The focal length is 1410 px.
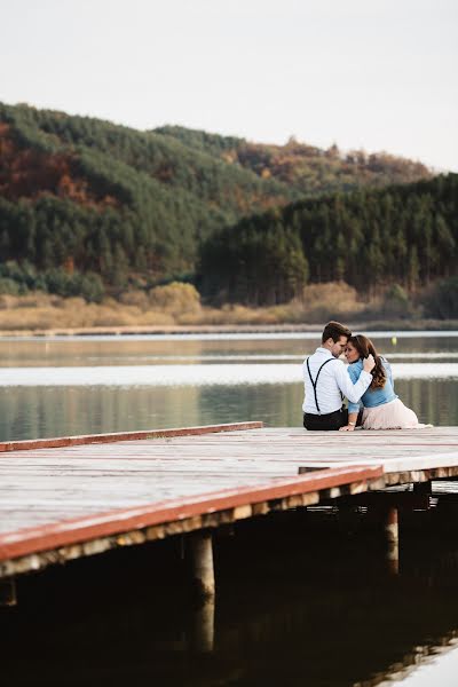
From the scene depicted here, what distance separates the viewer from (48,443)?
43.7ft

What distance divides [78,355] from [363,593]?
202 feet

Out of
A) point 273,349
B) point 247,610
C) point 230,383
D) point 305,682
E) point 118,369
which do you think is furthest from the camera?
point 273,349

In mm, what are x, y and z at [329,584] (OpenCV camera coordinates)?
(808, 1945, 11398)

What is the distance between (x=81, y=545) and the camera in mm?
8039

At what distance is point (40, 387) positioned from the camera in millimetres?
40625

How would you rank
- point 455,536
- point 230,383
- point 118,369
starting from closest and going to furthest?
point 455,536, point 230,383, point 118,369

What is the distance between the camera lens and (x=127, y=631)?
9648 millimetres

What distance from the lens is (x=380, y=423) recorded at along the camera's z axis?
14.5 m

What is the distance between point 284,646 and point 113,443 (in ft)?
15.5

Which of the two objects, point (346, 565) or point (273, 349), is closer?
point (346, 565)

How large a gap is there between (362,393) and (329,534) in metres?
1.37

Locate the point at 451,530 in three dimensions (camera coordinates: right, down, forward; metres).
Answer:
(2.17, 1.82, 13.77)

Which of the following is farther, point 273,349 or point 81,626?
point 273,349

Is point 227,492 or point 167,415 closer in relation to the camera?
point 227,492

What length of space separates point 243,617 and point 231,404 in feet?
72.5

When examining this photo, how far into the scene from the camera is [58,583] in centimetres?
1098

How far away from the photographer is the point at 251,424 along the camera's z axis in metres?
15.9

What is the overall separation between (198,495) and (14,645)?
1544 mm

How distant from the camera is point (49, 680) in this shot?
330 inches

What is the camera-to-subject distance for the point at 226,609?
33.9 ft

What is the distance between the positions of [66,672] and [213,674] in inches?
36.2

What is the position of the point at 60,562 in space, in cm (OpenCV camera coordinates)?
(-95, 123, 791)
